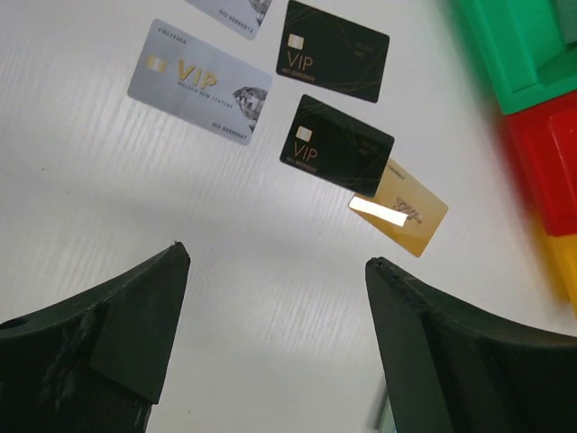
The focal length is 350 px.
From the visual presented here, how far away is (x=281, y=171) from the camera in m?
0.264

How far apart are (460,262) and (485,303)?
5.5 cm

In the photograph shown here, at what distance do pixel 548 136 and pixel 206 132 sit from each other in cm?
26.7

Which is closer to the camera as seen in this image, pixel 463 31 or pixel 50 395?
pixel 50 395

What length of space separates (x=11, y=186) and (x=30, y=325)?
0.183m

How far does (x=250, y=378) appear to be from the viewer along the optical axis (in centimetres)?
27.6

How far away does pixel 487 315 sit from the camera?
8.5cm

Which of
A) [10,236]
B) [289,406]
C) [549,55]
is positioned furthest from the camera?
[549,55]

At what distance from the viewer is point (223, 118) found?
24.6 centimetres

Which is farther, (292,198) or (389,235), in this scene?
(389,235)

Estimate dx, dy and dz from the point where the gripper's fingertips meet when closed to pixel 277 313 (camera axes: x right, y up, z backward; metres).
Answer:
(-0.004, -0.054, -0.127)

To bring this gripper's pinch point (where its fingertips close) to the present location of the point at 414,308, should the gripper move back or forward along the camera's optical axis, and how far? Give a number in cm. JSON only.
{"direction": "back", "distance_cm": 5.2}

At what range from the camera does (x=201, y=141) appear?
244 millimetres

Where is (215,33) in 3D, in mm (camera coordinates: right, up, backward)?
(-51, 127, -238)

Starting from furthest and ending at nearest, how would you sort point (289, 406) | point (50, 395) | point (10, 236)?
point (289, 406), point (10, 236), point (50, 395)

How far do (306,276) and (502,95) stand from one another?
0.213m

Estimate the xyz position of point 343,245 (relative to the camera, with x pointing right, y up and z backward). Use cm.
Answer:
(4.3, -2.0, -28.6)

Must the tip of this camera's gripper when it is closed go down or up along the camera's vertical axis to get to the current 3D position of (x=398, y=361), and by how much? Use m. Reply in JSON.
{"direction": "down", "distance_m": 0.027}

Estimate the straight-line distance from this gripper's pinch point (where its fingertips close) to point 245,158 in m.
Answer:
0.126

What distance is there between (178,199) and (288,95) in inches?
4.31

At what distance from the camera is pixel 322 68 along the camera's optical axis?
0.863ft

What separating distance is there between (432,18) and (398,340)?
0.917ft

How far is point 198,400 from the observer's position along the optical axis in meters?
0.265

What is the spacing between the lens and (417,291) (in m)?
0.101

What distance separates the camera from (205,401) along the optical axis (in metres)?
0.267

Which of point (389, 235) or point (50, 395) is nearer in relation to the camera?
point (50, 395)

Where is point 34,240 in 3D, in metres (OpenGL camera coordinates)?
(-0.162, -0.012, -0.221)
